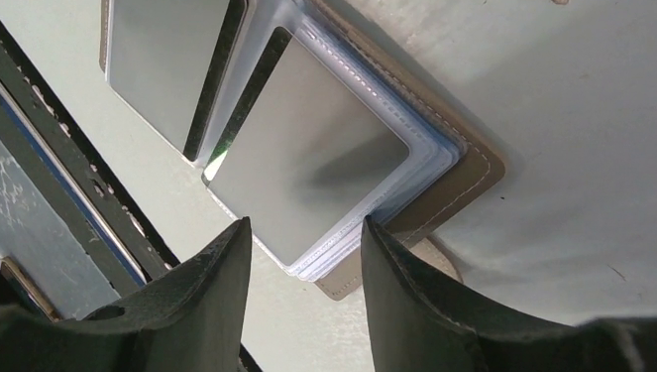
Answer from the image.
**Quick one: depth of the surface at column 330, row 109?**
0.129 meters

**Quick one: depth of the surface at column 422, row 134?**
0.118 meters

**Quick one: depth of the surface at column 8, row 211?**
0.452 meters

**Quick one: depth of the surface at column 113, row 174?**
0.266 meters

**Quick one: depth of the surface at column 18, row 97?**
0.283 meters

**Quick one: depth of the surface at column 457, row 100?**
0.117 meters

